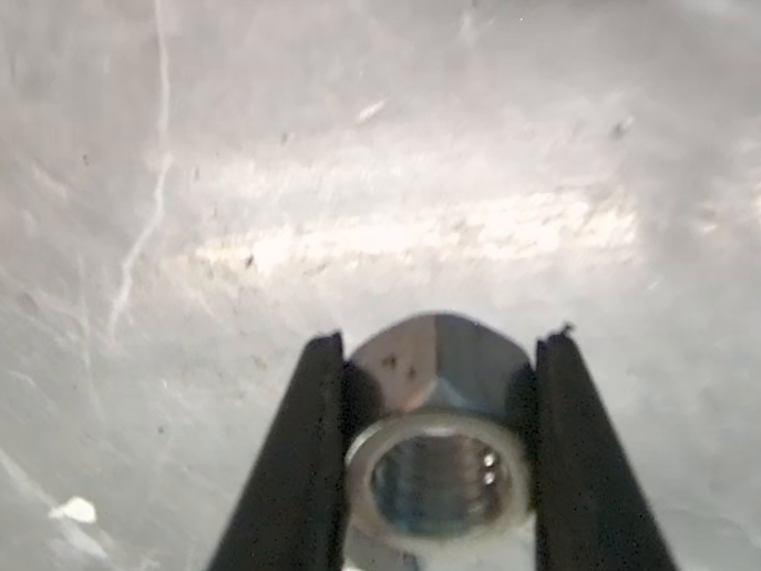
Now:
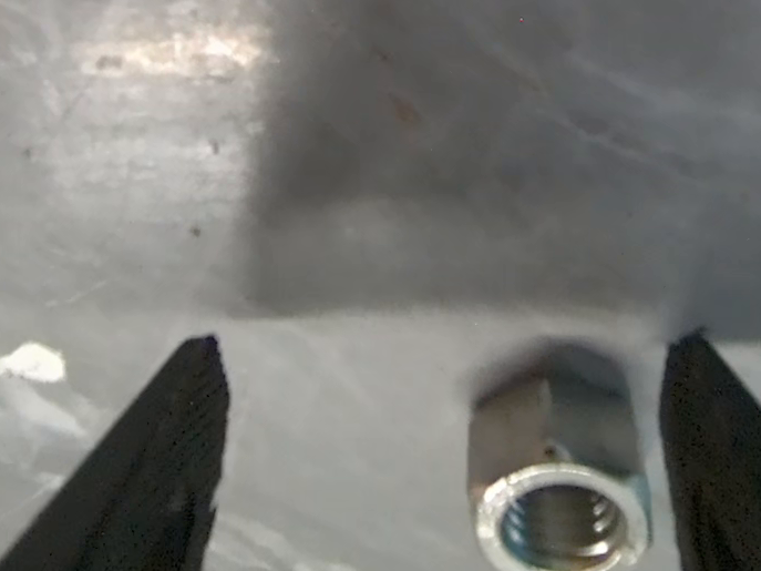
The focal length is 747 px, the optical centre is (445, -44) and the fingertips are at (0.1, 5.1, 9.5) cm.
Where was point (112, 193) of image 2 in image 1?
[118, 409]
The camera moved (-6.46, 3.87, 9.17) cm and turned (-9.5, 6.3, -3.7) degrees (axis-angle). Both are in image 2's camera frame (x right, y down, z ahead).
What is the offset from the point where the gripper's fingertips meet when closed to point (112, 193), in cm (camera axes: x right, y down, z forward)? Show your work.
Same point in image 1: (118, 409)
Lens distortion: small
Without the rotation = (118, 409) rotated by (9.5, -6.3, 3.7) degrees = (22, 250)
Disparity in x = 22 - 112 = -90 px
Pixels from centre = 22 - 445 = -423 px
Depth = (focal length · move right - pixels from centre · move ahead) / disparity = (747 · (-6.46) - (-423) · 9.17) / (-90) = (-4825.62 - (-3878.91)) / (-90) = -946.71 / (-90) = 10.5 cm
Right of the camera ≈ -4.7 cm
Down from the camera ≈ 3.1 cm
Offset = (right, down, depth) - fingertips = (-4.7, 3.1, 10.5) - (0.1, 5.1, 9.5) = (-4.8, -2.0, 1.0) cm
Between the fingers? no
